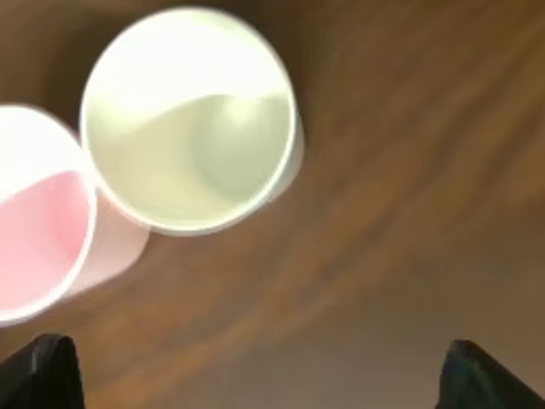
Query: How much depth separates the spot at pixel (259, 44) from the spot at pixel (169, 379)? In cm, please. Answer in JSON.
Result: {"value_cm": 7.3}
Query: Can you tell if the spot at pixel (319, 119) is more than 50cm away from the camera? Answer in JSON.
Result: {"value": false}
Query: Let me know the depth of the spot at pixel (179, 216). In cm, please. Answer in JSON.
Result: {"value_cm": 26.3}
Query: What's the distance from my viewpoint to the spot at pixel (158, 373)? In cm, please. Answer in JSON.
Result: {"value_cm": 32.4}
